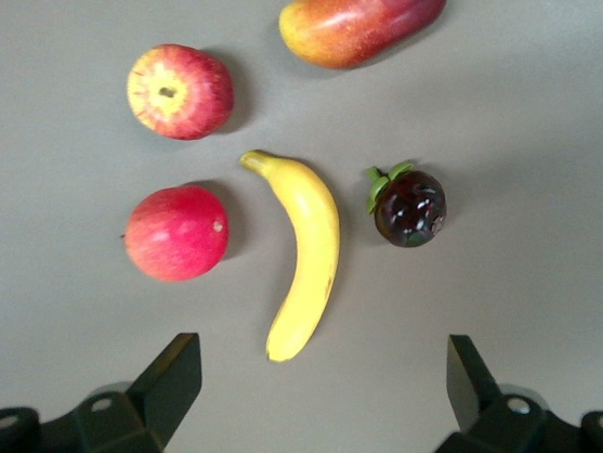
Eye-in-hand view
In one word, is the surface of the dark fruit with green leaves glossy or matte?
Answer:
Glossy
Left/right offset of the apple at (179, 92) with respect to the end effector (inches)?
Answer:
The TCP must translate sideways to align with the apple at (179, 92), by 4.3 inches left.
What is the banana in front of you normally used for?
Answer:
Eating as food
Determine the lateral and vertical displacement of the end effector required to align it with the banana at (307, 247) in the tool frame. Use inches.
Answer:
To aim the arm at the banana at (307, 247), jog it 1.0 inches left and 0.2 inches up.
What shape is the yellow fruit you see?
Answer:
It is long and curved, like a crescent.
Give the up/down error between the gripper's forward axis and the apple at (179, 92), measured in the wrist camera view. Use inches.
Answer:
In the wrist camera image, the vertical offset of the apple at (179, 92) from the gripper's pointing line is 4.9 inches up.
